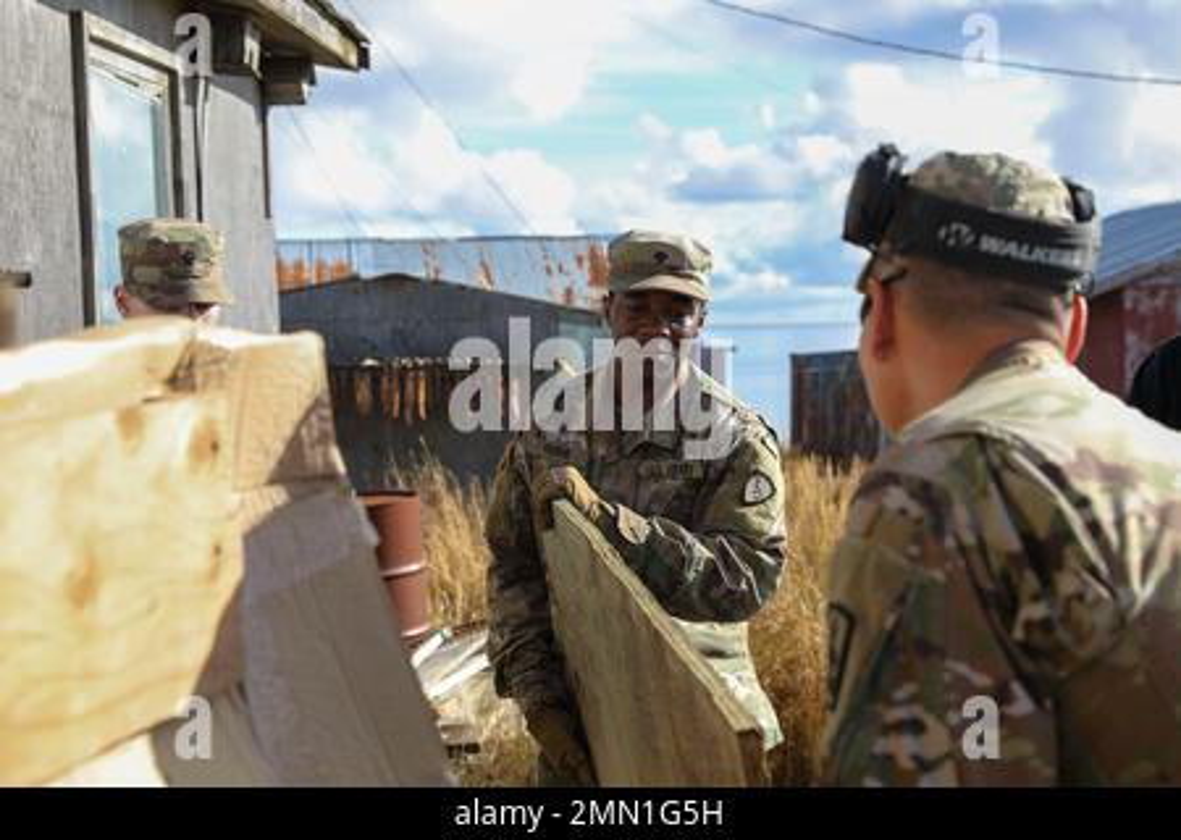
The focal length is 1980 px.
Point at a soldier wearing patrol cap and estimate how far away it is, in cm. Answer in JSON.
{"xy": [639, 510], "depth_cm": 395.9}
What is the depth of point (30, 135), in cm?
523.3
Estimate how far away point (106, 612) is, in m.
1.950
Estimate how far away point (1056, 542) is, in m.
2.146
